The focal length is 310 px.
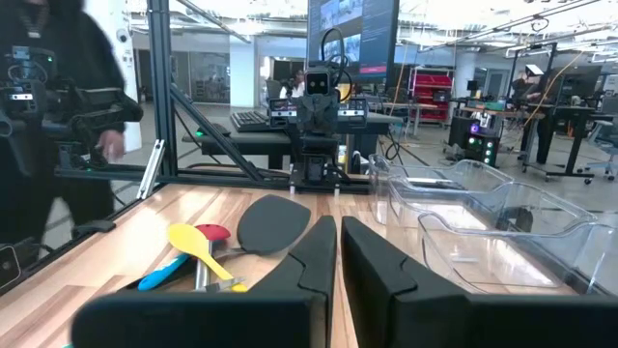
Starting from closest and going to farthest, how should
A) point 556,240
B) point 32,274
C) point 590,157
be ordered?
point 32,274, point 556,240, point 590,157

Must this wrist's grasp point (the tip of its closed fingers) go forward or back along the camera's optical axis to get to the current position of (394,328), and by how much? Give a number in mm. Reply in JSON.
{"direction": "back", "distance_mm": 51}

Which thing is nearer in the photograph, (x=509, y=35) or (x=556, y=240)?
(x=556, y=240)

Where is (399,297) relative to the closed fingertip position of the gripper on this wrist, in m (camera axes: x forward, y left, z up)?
(-0.052, -0.006, -0.004)

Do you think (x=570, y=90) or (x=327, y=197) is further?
(x=570, y=90)

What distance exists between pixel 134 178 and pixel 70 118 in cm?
19.5

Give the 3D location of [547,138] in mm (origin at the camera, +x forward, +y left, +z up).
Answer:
(4330, -3297, 503)

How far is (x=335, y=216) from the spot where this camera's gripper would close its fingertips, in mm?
533

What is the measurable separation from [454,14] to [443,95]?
1.21m

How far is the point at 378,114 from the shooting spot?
1248 mm

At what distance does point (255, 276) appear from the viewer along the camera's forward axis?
0.42 m

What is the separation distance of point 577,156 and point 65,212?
5.45 meters

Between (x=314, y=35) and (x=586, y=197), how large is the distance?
3802 mm

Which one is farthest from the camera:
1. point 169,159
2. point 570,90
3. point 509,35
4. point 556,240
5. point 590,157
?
point 509,35

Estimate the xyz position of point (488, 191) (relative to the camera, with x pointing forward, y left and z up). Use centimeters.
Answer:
(65.3, -37.3, -3.5)

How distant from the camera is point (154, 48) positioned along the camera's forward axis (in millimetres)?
686

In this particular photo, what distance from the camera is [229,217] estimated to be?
60.4 centimetres

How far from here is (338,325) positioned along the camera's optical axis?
0.35m

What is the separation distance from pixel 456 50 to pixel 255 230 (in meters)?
5.51

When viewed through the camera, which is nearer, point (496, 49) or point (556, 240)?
point (556, 240)

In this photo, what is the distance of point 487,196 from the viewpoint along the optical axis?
66.9 centimetres

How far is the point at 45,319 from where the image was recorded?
12.98 inches

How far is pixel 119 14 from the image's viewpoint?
360.2 cm

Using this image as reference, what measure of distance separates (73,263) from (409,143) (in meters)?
5.38

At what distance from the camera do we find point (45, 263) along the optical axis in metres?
0.42

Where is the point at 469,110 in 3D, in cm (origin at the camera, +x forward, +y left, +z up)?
(496.9, -254.4, 102.0)

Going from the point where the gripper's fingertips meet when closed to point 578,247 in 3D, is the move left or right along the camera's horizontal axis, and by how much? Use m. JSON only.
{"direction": "right", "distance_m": 0.364}
